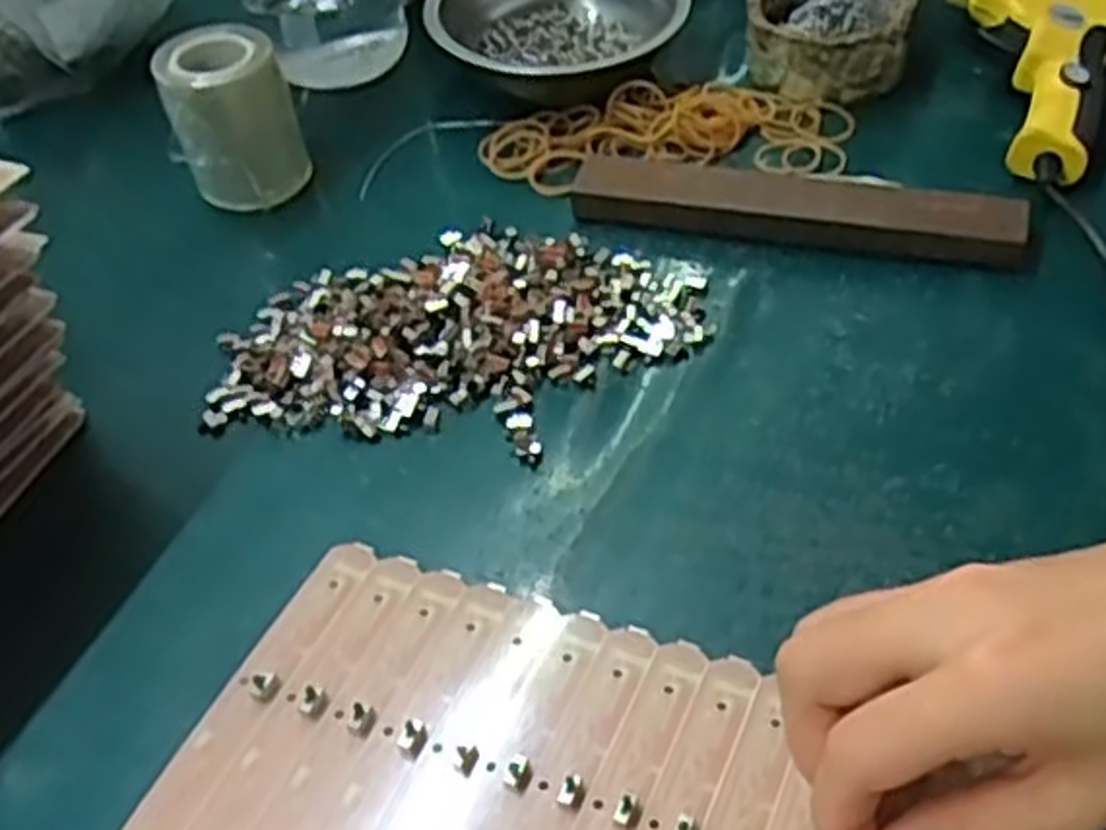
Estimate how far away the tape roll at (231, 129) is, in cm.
50.7
